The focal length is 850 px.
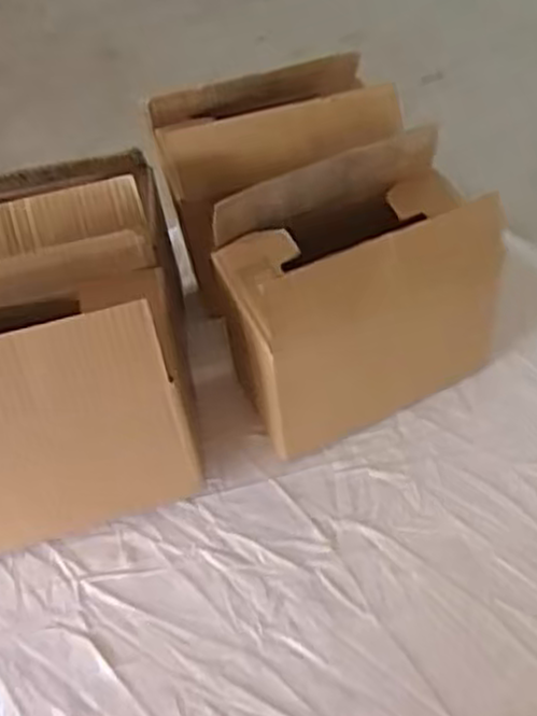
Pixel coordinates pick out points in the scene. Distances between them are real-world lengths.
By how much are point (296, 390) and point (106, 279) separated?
186 mm

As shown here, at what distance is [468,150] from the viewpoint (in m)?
2.072

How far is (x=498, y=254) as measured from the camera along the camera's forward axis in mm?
689

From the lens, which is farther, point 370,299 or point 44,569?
point 44,569

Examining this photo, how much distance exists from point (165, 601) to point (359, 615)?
161 mm

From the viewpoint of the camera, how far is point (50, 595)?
29.29 inches

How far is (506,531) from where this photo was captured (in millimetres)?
730

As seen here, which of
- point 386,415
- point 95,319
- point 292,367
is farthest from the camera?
point 386,415

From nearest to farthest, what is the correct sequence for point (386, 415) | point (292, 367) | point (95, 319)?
point (95, 319)
point (292, 367)
point (386, 415)

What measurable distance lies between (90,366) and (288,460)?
0.228m

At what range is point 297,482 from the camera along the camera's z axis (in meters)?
0.785

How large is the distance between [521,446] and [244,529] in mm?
263

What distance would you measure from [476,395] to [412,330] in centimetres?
15.2

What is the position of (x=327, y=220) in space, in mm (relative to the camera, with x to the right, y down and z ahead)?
(57, -131, 796)

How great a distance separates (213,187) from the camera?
79.3cm

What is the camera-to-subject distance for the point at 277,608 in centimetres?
71.1

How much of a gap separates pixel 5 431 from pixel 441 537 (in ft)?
1.212

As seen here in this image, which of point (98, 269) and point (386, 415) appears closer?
point (98, 269)

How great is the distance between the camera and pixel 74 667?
700mm

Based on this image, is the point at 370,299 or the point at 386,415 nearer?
the point at 370,299

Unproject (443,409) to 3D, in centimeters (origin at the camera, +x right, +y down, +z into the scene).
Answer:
(17.2, 5.0, 82.2)

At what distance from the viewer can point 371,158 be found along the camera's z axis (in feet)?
2.378

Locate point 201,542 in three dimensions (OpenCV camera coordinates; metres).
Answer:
(-0.055, 0.157, 0.757)
